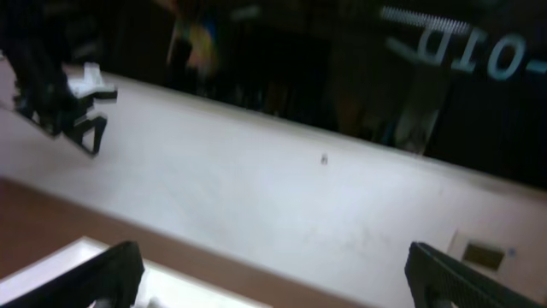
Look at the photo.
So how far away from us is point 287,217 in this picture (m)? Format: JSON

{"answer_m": 0.717}

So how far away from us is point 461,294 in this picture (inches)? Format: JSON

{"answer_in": 2.6}

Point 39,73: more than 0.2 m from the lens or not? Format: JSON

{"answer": true}

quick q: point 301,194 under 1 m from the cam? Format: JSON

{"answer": true}

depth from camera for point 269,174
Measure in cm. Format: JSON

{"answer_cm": 70.9}

